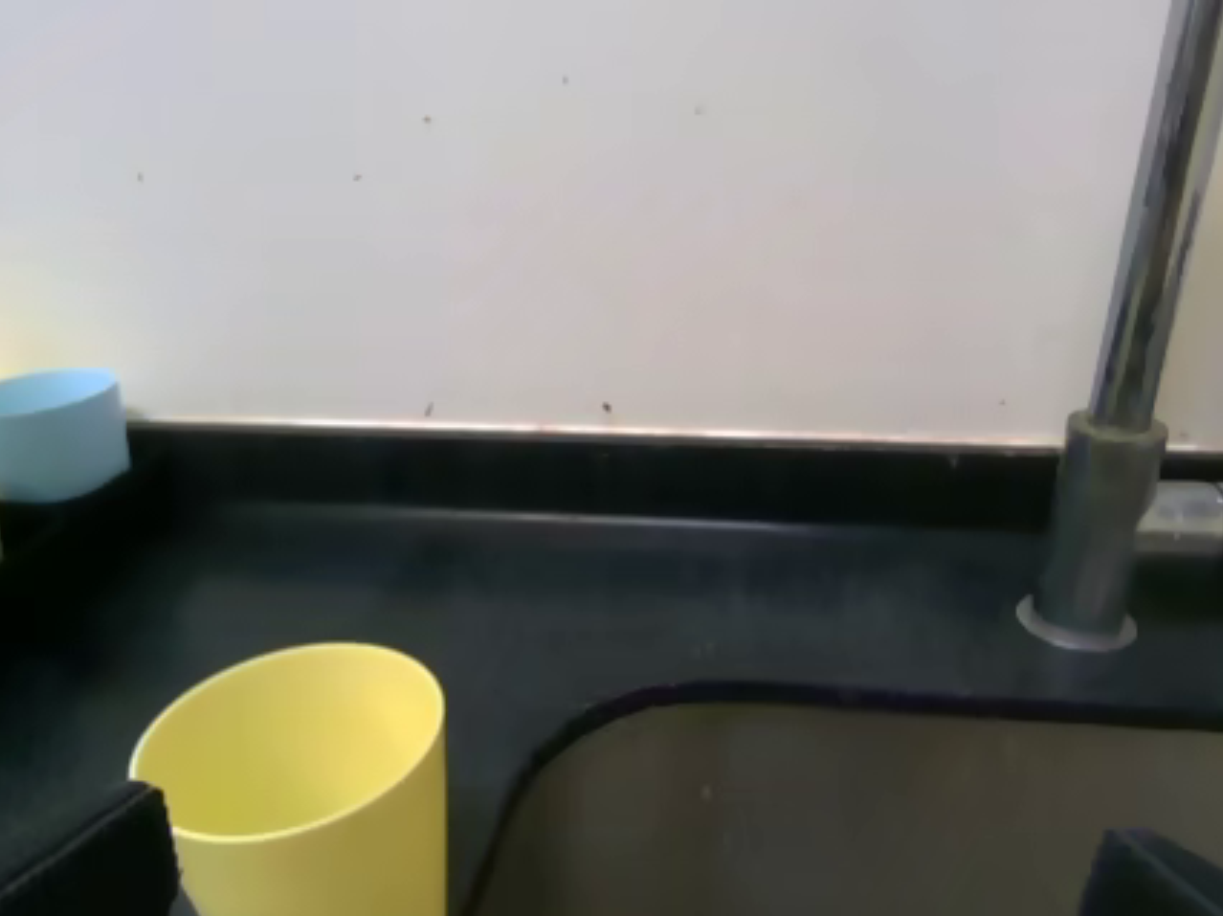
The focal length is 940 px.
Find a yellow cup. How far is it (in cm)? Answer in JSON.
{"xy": [291, 756], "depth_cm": 27.8}
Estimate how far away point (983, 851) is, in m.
0.41
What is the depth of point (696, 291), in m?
0.48
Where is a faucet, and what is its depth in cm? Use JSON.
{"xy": [1121, 515], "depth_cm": 38.2}
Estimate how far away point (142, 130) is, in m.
0.48
